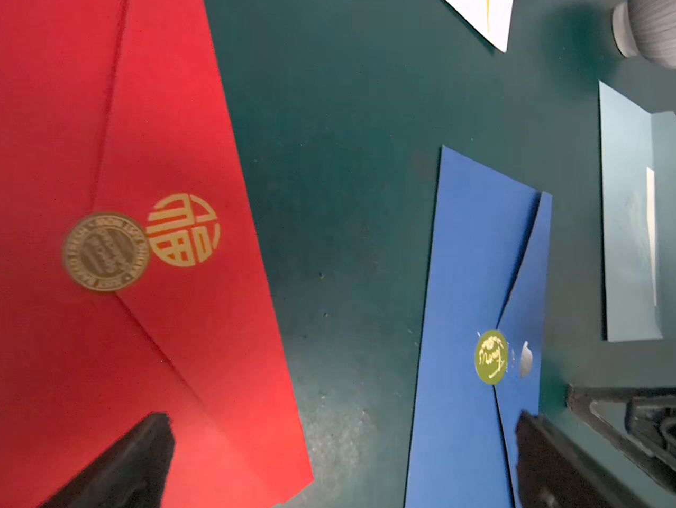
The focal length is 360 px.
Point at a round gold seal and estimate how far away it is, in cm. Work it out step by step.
Position in the image: (106, 252)
Edge pixels: (106, 213), (106, 291)
Size in pixels = 291 − 213 = 78 px
Actual size ≈ 2.5 cm
Distance = focal length × actual size ÷ size in pixels = 360 × 2.5 ÷ 78 = 11.5 cm
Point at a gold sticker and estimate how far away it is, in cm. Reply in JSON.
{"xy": [491, 349], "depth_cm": 22.2}
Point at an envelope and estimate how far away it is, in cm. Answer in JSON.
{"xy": [36, 108], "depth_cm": 11.3}
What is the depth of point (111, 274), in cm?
12.1
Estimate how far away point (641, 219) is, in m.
0.348
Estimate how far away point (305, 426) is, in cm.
15.5
